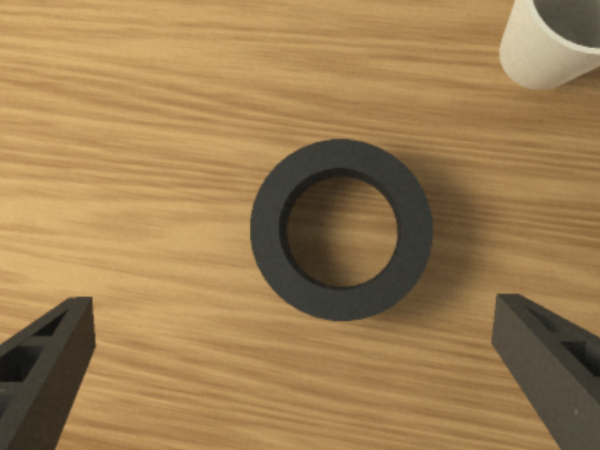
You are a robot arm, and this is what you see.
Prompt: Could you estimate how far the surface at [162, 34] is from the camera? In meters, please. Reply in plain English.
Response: It's 0.466 metres away.

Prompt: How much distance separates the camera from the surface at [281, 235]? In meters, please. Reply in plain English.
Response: It's roughly 0.415 metres from the lens.

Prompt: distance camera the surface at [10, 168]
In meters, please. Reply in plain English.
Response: Somewhere near 0.472 metres.

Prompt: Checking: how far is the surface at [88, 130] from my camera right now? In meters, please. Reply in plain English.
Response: The depth is 0.468 metres.

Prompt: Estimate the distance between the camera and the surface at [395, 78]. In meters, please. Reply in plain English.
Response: The camera is 0.449 metres from the surface at [395, 78].

